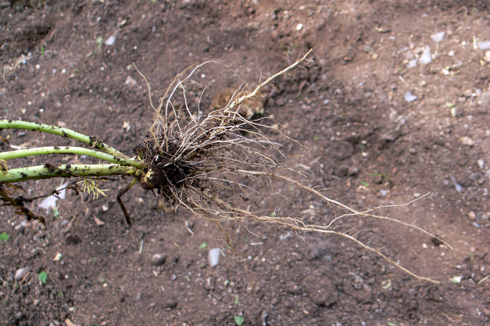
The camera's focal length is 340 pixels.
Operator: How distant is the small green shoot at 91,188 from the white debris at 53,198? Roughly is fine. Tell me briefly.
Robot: Somewhere around 103 mm.
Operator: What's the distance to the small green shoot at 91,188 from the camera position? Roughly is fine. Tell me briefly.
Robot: Looks like 258 mm.
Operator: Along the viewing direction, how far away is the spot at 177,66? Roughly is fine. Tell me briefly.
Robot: Around 379 mm.
